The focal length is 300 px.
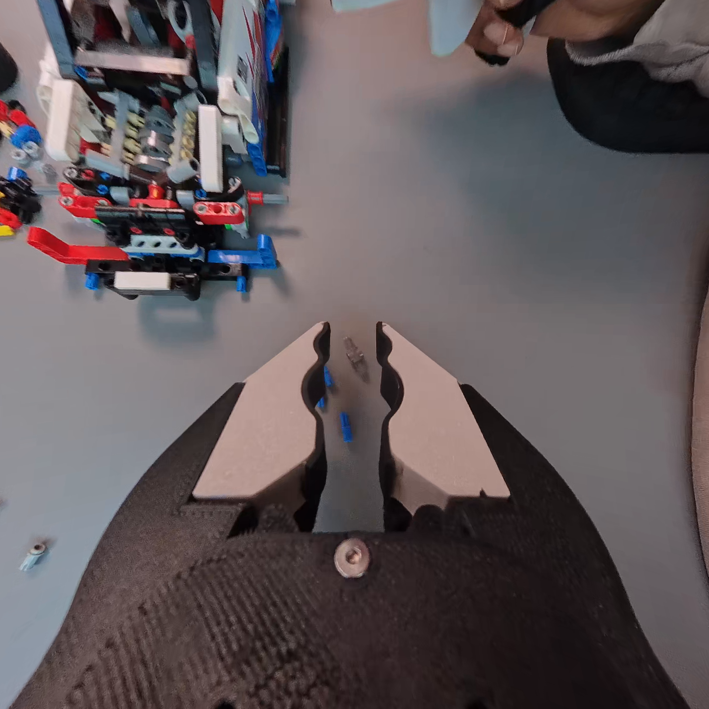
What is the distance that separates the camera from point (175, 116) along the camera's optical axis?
15.9cm

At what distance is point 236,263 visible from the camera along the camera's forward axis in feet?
0.56

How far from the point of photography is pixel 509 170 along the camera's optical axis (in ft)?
0.69

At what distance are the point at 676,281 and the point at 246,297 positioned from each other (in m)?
0.28

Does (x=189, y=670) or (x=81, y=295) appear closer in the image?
(x=189, y=670)

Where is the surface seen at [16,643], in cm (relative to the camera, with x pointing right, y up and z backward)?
(-15.2, -13.0, -13.4)

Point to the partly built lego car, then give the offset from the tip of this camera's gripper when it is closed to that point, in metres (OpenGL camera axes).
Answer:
(153, 153), offset (-0.103, 0.089, 0.000)

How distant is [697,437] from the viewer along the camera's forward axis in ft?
0.57

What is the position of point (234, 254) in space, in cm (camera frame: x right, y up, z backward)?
(-6.9, 5.7, -17.1)

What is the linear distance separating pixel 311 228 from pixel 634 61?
257mm

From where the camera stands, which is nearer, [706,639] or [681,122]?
[706,639]

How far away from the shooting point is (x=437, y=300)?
0.19 m

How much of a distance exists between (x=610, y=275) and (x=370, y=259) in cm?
16.2

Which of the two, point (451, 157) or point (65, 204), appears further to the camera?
point (451, 157)

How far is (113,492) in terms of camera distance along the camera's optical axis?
0.15m

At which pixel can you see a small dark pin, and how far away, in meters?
(355, 353), 0.170 meters

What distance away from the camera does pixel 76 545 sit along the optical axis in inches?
5.65

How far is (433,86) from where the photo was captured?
0.22 m

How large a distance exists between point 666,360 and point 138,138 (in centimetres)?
33.5
